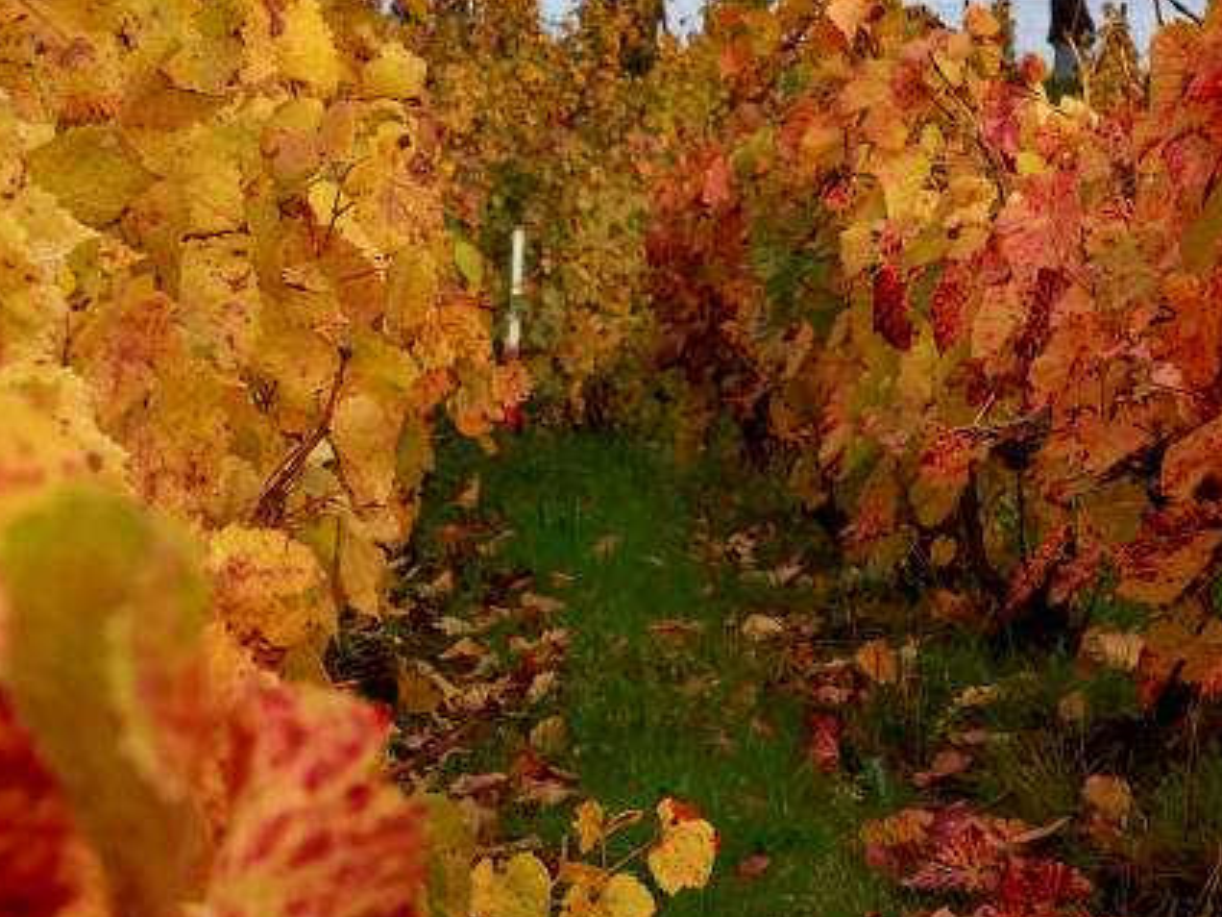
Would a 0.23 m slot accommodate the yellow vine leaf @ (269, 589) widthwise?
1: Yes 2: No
1
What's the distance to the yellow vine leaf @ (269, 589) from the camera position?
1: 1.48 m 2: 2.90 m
1
